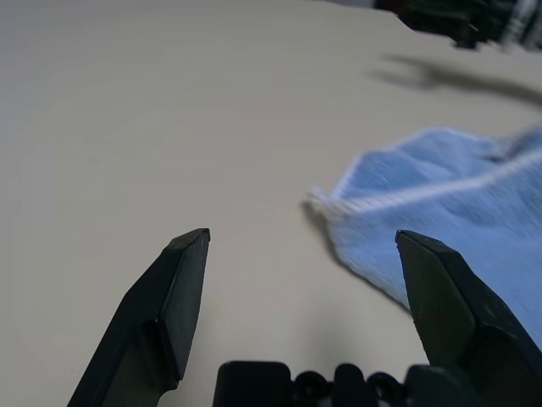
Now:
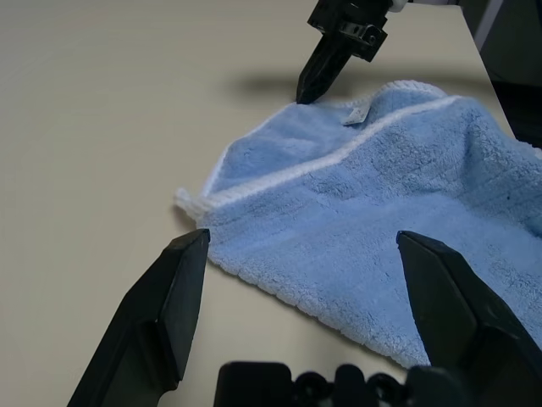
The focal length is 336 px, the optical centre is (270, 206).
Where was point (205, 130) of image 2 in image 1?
[336, 139]
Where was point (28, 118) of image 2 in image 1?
[183, 108]
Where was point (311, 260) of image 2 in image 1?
hidden
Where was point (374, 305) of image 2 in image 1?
hidden
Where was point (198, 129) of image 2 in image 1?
[330, 137]
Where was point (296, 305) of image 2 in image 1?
hidden
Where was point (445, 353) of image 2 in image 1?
on the gripper
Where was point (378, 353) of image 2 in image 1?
hidden
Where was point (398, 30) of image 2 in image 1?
out of view
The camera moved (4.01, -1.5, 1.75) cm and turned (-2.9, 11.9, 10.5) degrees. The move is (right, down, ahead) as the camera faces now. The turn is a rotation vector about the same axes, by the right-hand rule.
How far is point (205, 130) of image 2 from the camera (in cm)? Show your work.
Match in image 1: (336, 139)
Lens distortion: small
Corrected for the turn = (336, 139) rotated by (2.9, -11.9, -10.5) degrees = (251, 118)
Shift in x = 251 - 205 = 46 px
Pixels from centre = 251 - 270 = -19 px
Depth = (focal length · move right - pixels from centre · move ahead) / shift = (336 · 4.01 - (-19) · 1.75) / 46 = (1347.36 - (-33.25)) / 46 = 1380.61 / 46 = 30.0 cm
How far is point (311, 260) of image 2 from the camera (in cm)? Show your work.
Match in image 1: hidden, so can't triangulate
Estimated depth ≈ 19.2 cm
